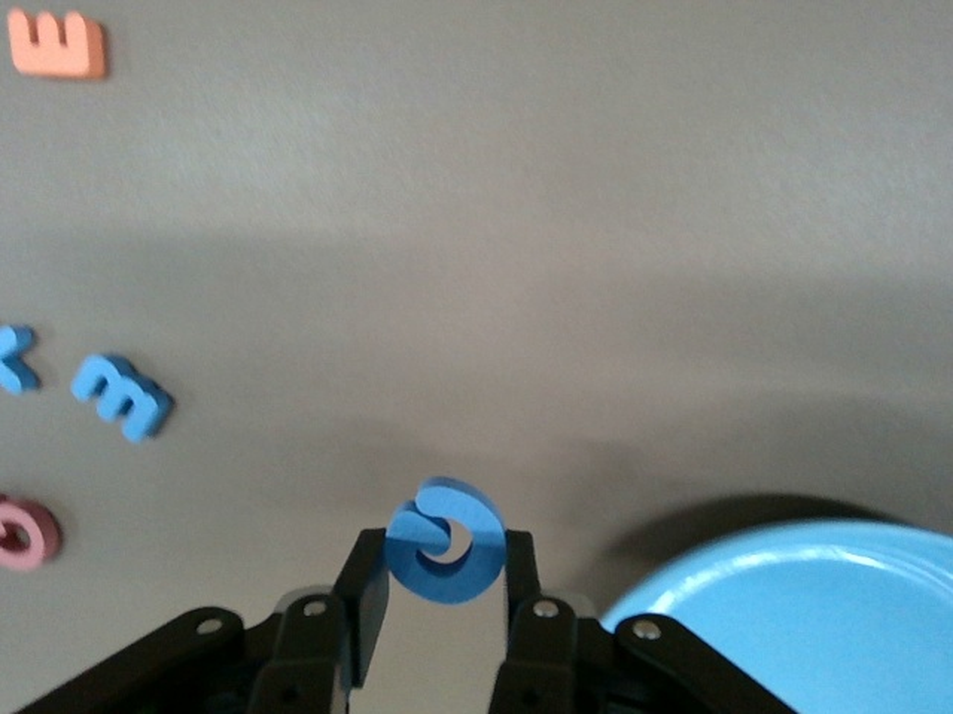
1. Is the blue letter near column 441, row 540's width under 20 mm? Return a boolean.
False
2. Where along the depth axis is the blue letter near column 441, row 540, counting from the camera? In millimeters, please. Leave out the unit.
151
